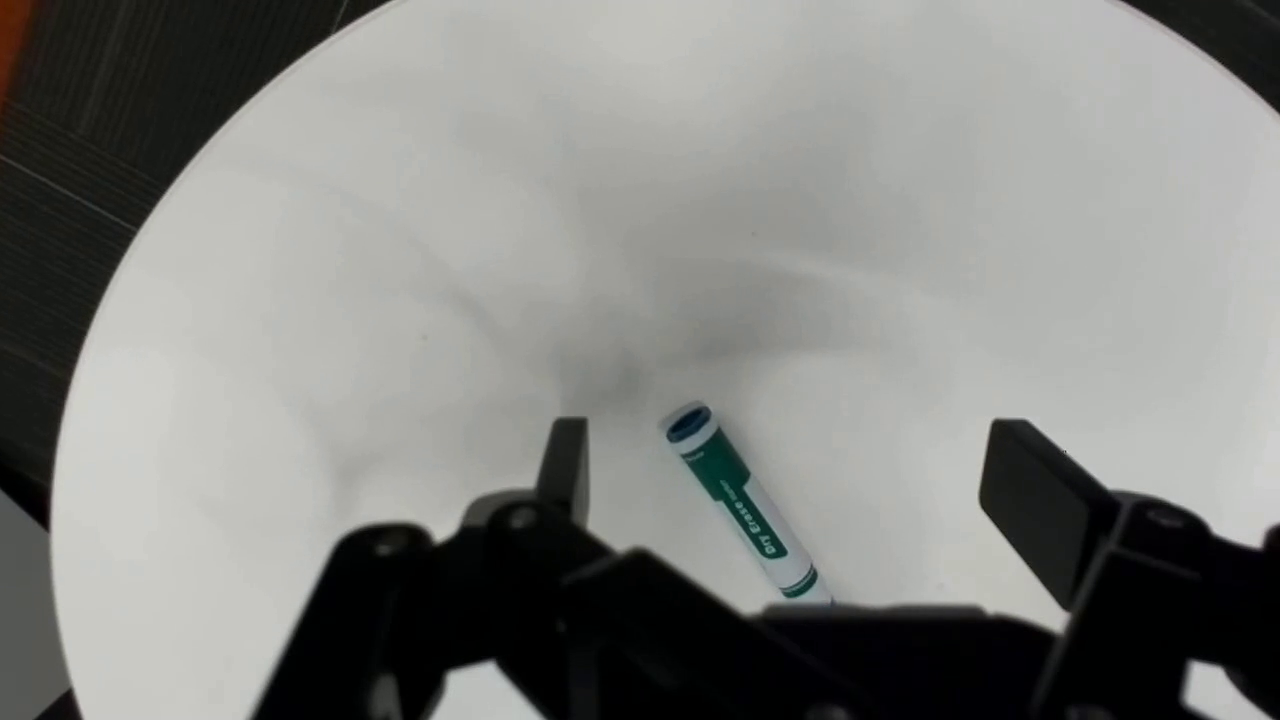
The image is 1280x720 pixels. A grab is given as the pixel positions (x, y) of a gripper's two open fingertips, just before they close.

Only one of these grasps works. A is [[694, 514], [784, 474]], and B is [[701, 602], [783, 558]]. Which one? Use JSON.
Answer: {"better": "A", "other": "finger_hits_object"}

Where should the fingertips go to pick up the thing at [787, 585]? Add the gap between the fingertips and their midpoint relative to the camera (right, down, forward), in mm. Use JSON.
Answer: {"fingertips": [[691, 546], [805, 469]], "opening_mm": 58, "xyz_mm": [42, 61, 303]}

